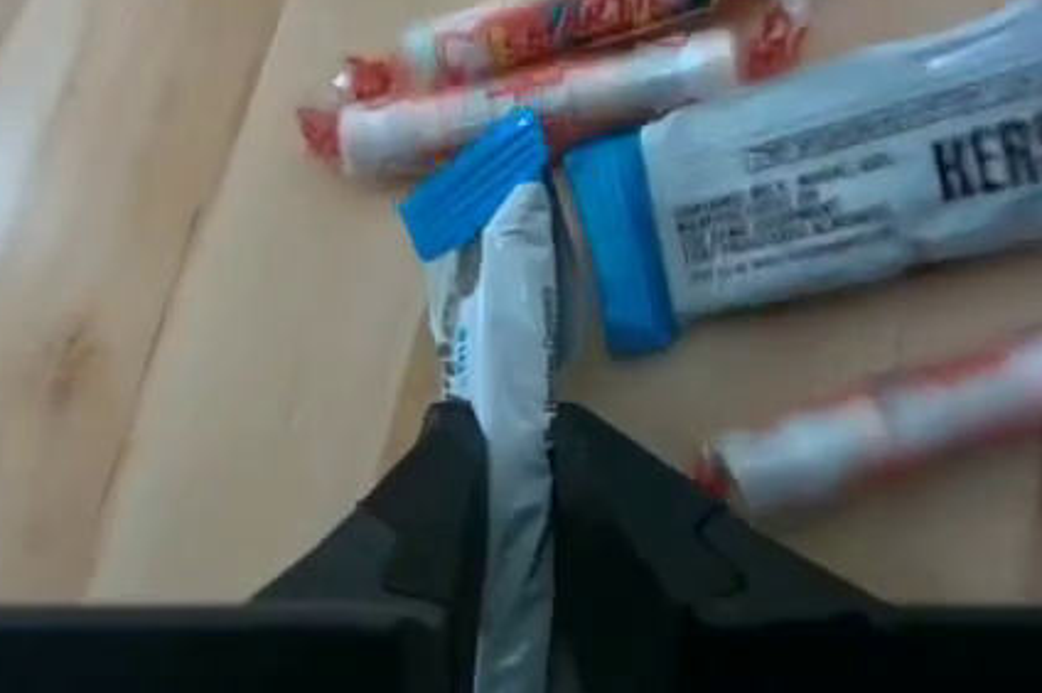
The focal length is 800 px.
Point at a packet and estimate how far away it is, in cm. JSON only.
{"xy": [989, 136], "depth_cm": 10.1}
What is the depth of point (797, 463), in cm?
10.3
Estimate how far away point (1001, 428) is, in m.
0.100
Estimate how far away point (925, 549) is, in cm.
10.5
